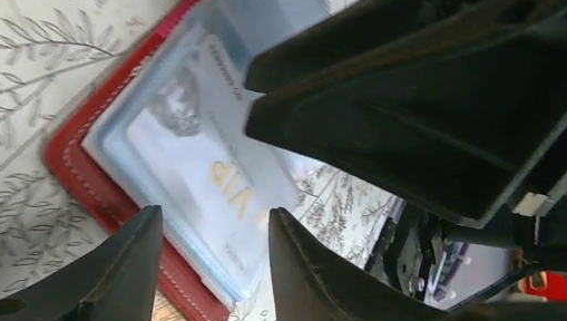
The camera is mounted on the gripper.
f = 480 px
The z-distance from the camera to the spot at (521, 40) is 13.1 cm.
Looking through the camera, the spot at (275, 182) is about 21.2 cm away.
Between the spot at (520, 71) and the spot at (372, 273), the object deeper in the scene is the spot at (372, 273).
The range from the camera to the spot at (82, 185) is 13.5 cm.
